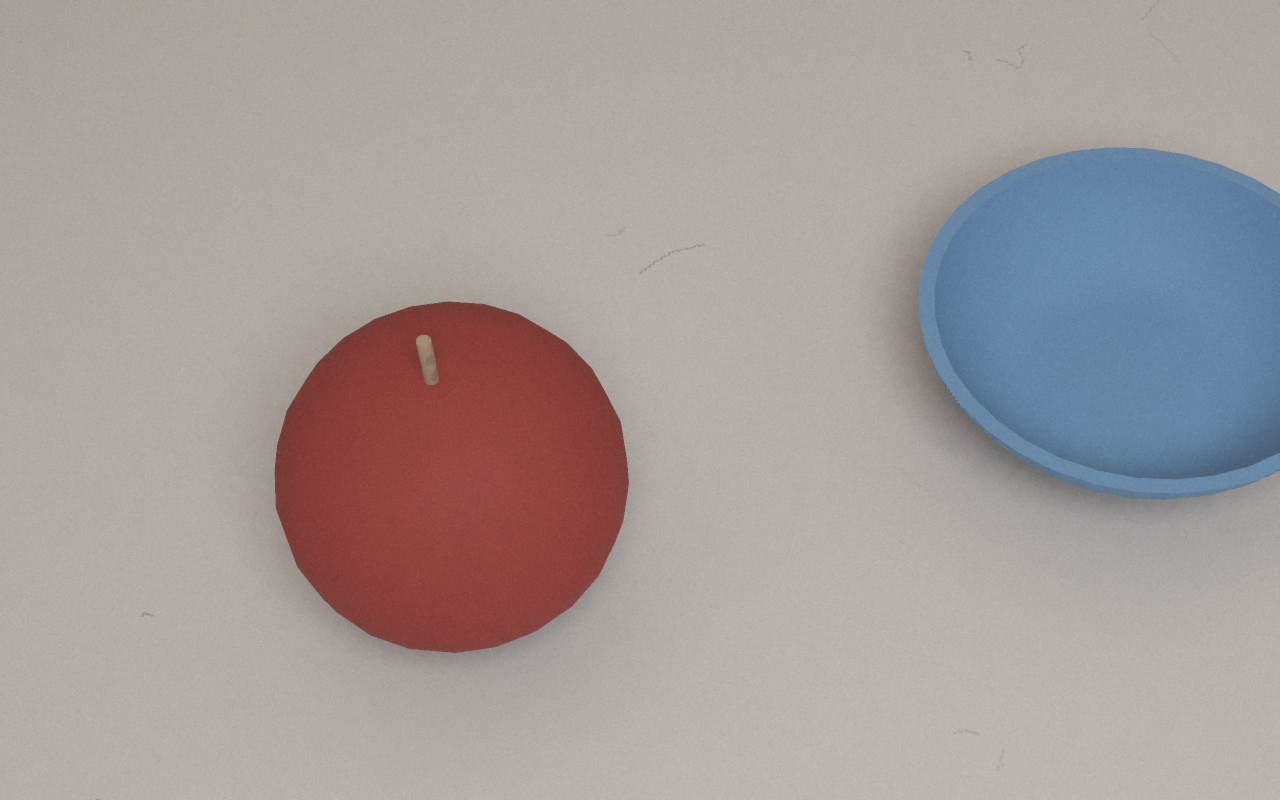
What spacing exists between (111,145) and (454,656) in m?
0.156

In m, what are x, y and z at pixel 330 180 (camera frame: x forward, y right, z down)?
(0.432, -0.068, -0.048)

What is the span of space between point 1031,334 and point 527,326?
0.361ft

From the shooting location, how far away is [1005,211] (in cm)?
39.4

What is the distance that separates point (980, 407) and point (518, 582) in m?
0.093

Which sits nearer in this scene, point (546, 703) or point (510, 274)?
point (546, 703)

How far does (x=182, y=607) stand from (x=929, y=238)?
169 millimetres

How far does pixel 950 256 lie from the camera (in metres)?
0.384

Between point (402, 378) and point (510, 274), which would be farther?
point (510, 274)

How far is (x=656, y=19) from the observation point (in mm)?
458

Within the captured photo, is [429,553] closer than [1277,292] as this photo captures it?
Yes

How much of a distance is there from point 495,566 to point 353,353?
0.045 m

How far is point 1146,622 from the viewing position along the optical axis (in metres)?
0.358

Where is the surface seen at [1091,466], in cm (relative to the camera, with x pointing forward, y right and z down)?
(37.2, 8.5, 1.2)

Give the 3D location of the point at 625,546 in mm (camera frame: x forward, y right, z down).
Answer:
(373, -3, 28)

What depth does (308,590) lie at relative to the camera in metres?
0.370

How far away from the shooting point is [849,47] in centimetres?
45.0

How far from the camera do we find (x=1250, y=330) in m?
0.389

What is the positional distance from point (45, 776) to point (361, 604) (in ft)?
0.228

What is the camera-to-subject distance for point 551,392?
0.330 meters

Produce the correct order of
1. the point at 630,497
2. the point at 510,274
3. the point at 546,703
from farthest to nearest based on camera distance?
the point at 510,274 > the point at 630,497 > the point at 546,703

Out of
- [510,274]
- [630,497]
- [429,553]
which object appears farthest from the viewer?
[510,274]

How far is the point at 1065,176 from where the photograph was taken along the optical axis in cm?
39.6
